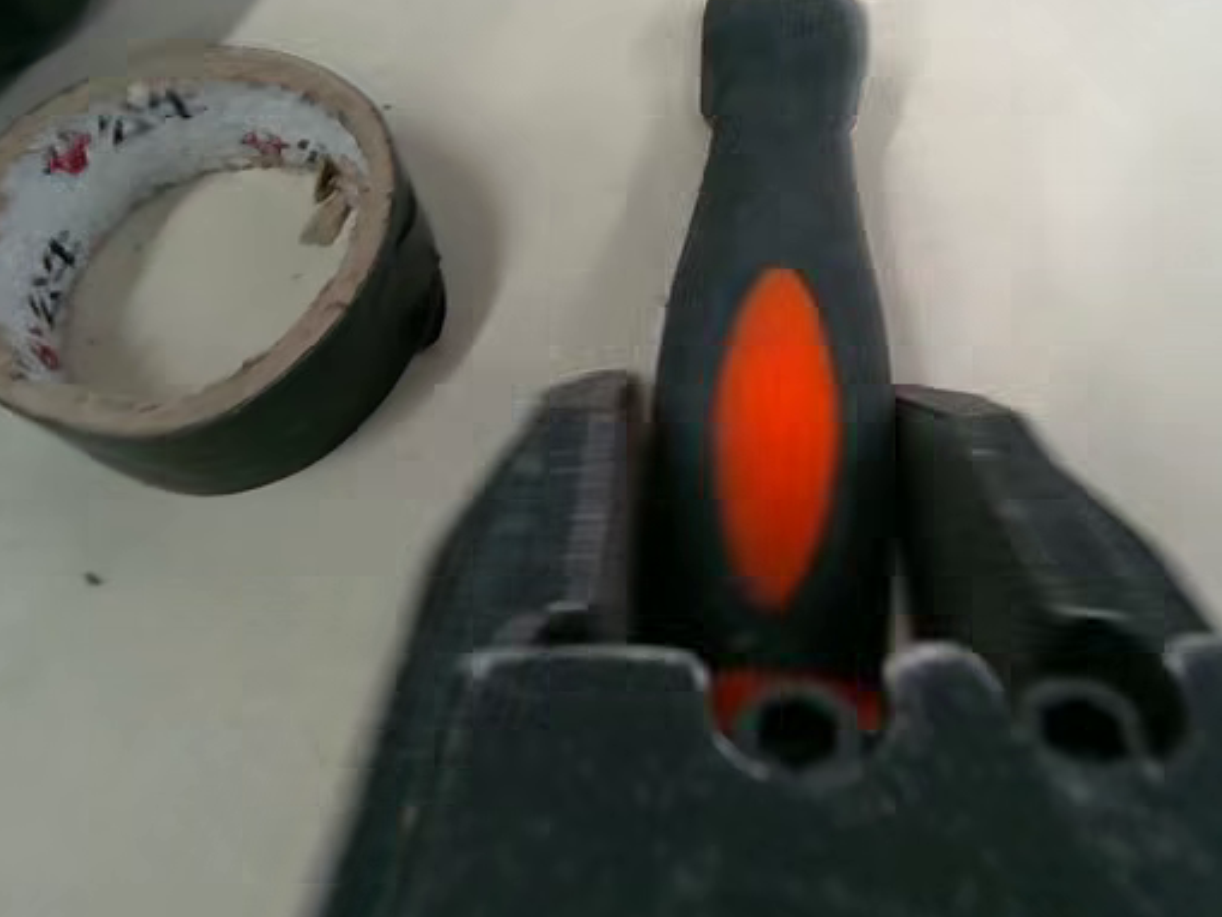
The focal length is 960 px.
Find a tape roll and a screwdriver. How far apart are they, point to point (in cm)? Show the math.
Tape roll: pixel (109, 145), depth: about 11.1 cm
Screwdriver: pixel (764, 574), depth: about 8.5 cm
Offset across the image: about 8.8 cm
Depth offset = 11.1 - 8.5 = 2.6 cm
Total distance = sqrt(offset across the image^2 + depth offset^2) = sqrt(8.8^2 + 2.6^2) = 9.2 cm
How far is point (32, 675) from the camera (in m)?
0.10
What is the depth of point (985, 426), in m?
0.09
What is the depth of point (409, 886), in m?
0.05
